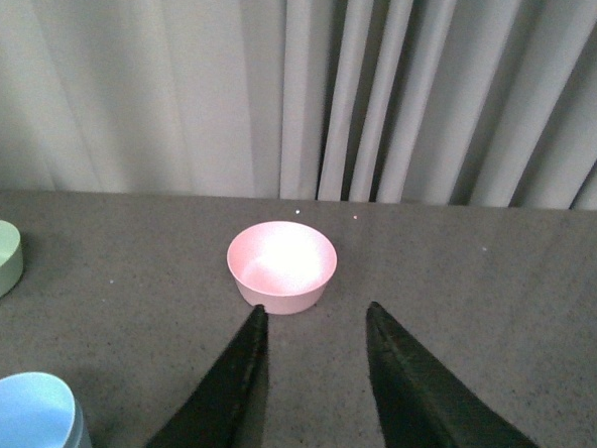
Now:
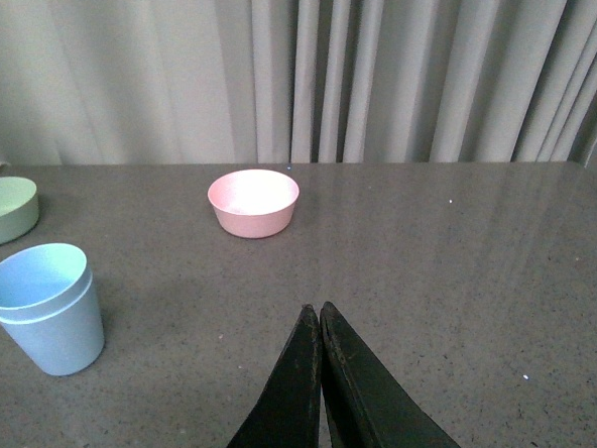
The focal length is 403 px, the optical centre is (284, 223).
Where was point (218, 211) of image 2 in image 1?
[239, 283]
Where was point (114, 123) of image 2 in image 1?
[115, 147]
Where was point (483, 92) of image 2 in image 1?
[549, 132]
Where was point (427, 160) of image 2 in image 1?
[471, 201]
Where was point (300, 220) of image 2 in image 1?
[334, 287]
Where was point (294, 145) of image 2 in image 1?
[324, 181]
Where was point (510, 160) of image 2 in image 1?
[569, 207]
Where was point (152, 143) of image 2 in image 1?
[159, 170]
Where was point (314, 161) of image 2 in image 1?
[344, 198]
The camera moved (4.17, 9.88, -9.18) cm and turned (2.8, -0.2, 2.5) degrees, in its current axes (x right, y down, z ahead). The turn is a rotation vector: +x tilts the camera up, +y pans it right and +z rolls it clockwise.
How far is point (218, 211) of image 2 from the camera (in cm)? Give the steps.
In image 1: (239, 283)
Lens distortion: small
With the camera's turn undone = (239, 283) rotated by (-2.8, 0.2, -2.5) degrees = (243, 305)
Parallax in y = 305 − 211 = 94 px
Pixels from centre = 305 − 223 = 82 px
Depth = (focal length × move down − pixels from centre × move ahead) / parallax = (403 × 9.88 − 82 × (-9.18)) / 94 = (3981.64 − (-752.76)) / 94 = 4734.4 / 94 = 50.4 cm
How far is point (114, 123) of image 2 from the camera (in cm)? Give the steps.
In image 1: (115, 147)
Lens distortion: small
With the camera's turn undone = (115, 147) rotated by (-2.8, 0.2, -2.5) degrees = (115, 175)
Parallax in y = 175 − 123 = 52 px
Pixels from centre = 175 − 223 = -48 px
Depth = (focal length × move down − pixels from centre × move ahead) / parallax = (403 × 9.88 − (-48) × (-9.18)) / 52 = (3981.64 − 440.64) / 52 = 3541 / 52 = 68.1 cm
